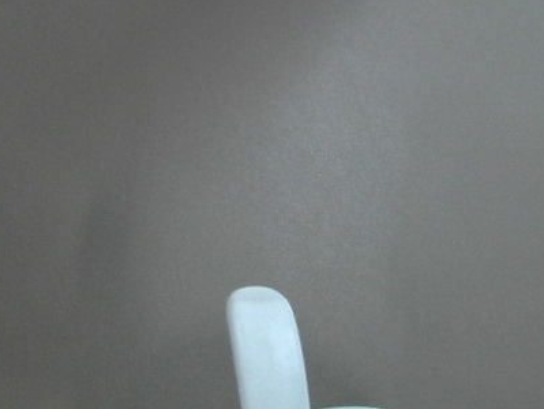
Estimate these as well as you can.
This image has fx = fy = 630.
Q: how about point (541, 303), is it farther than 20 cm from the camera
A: yes
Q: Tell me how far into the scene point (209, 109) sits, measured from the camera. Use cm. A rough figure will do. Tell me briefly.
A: Roughly 28 cm from the viewpoint.
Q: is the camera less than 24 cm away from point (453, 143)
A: no
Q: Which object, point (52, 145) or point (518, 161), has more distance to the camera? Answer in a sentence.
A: It would be point (518, 161).
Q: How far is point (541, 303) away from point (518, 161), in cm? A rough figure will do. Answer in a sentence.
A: I'd say 7 cm.
